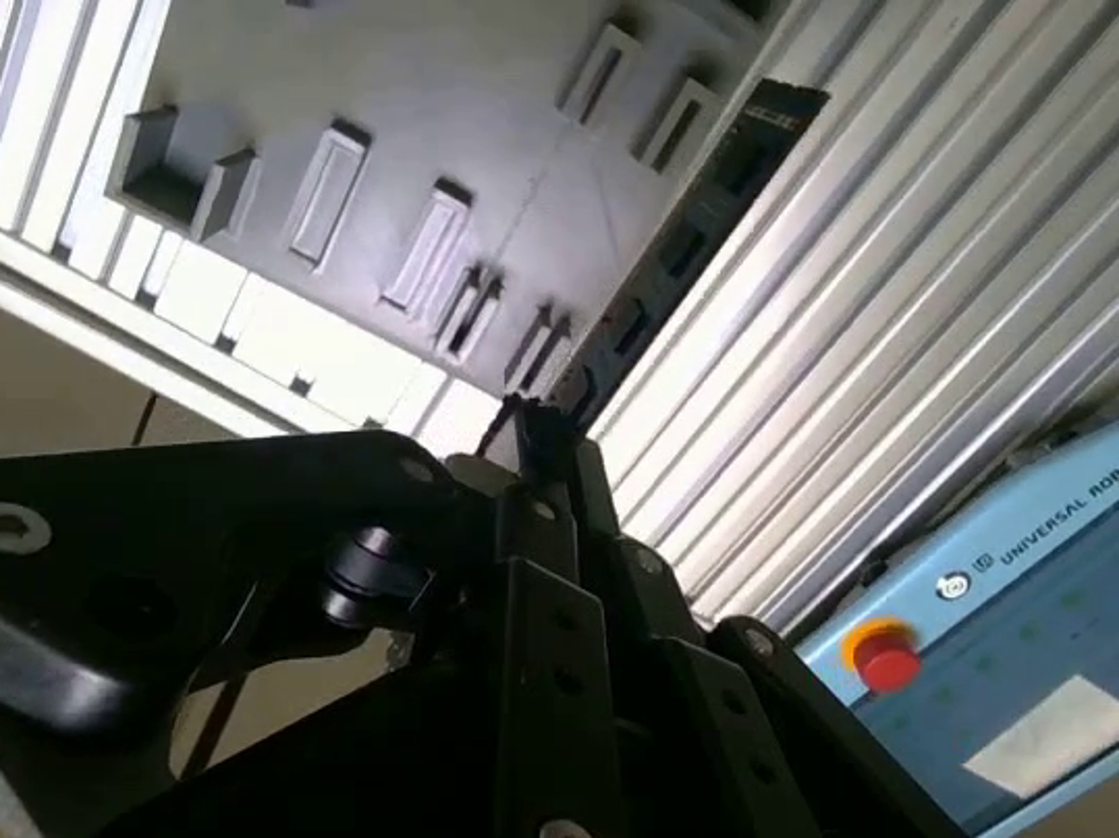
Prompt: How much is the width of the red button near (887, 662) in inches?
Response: about 1.1 inches

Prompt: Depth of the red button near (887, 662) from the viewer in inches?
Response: about 15.9 inches

